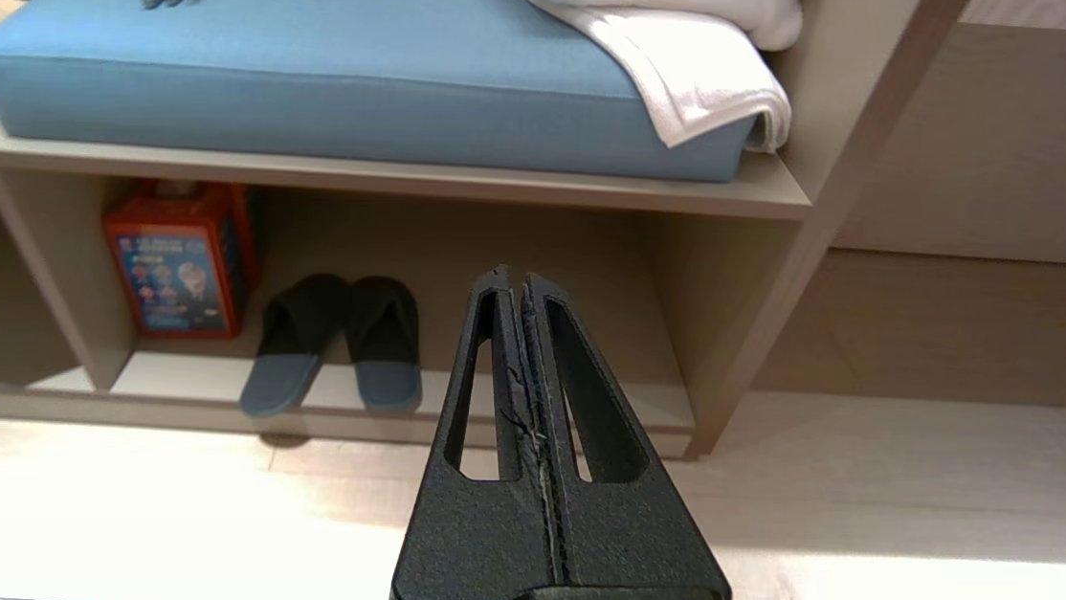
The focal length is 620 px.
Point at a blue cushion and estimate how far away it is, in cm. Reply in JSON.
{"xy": [375, 63], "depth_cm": 55.2}
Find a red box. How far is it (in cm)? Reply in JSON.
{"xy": [171, 235], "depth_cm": 77.0}
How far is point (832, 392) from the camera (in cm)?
97.3
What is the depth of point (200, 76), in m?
0.545
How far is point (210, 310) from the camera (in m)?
0.848
